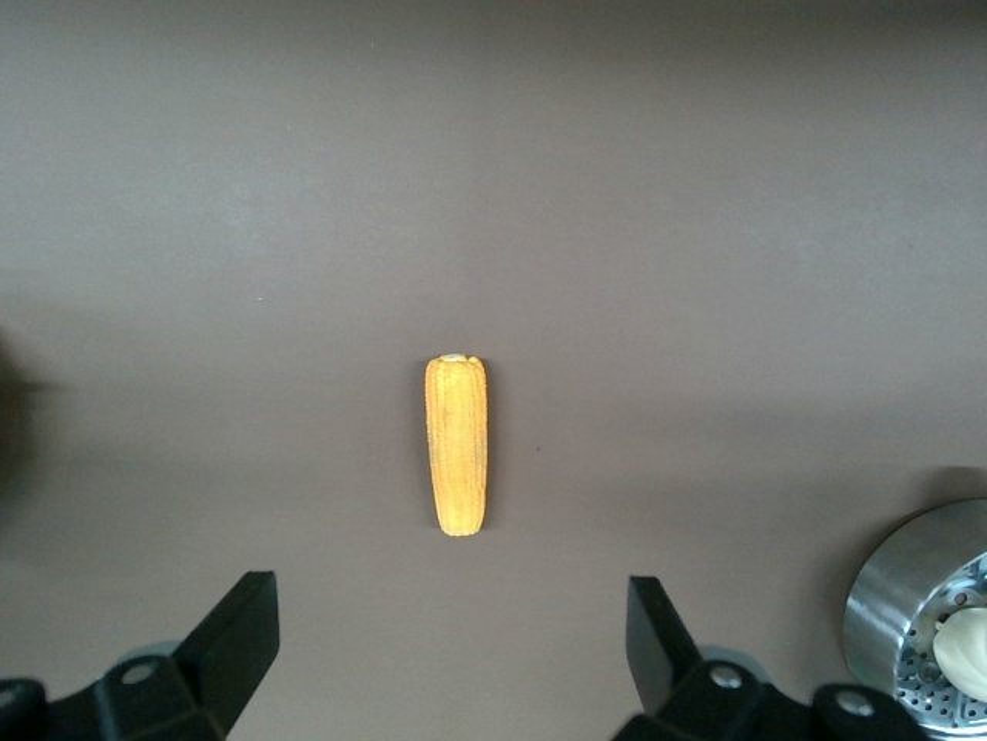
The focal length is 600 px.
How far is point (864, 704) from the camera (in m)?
0.09
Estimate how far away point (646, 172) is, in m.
0.50
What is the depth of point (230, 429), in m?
0.54
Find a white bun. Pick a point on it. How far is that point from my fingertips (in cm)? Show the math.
Where the fingertips would meet: pixel (458, 590), depth ≈ 16.4 cm
White bun: pixel (964, 650), depth ≈ 51.0 cm
Ahead = object depth - fingertip depth = 51.0 - 16.4 = 34.6 cm
Right of the fingertips ≈ 41.3 cm
Down from the fingertips ≈ 18.0 cm
Total distance = sqrt(ahead^2 + right^2 + down^2) = sqrt(34.6^2 + 41.3^2 + 18.0^2) = 56.8 cm
